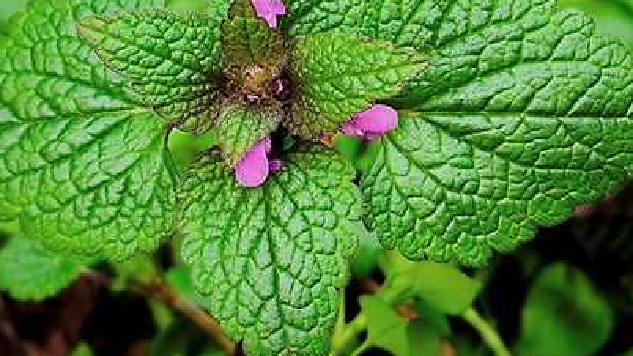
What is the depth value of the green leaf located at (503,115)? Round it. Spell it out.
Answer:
eleven centimetres
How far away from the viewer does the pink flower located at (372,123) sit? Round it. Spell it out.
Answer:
eleven centimetres
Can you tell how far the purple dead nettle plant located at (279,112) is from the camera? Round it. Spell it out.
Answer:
eleven centimetres
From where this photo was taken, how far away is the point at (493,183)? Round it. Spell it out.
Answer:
ten centimetres
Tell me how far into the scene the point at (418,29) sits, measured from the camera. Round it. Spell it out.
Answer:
eleven centimetres
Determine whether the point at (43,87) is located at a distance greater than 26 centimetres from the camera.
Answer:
no
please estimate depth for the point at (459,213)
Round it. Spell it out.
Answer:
ten centimetres
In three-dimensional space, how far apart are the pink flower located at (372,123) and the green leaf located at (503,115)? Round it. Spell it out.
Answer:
one centimetre
